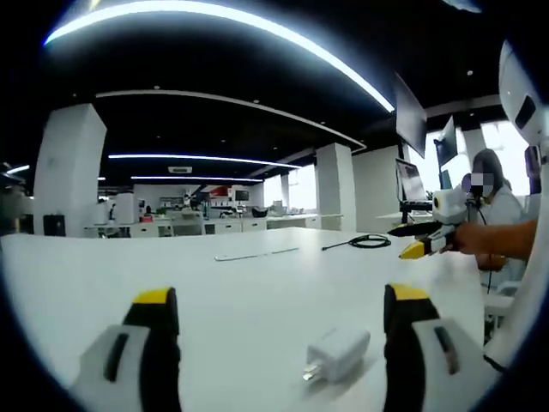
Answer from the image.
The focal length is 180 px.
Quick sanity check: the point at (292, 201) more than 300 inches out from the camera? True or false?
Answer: False.
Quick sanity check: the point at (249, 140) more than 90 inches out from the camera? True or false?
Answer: True.
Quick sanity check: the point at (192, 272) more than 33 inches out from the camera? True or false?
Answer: False.
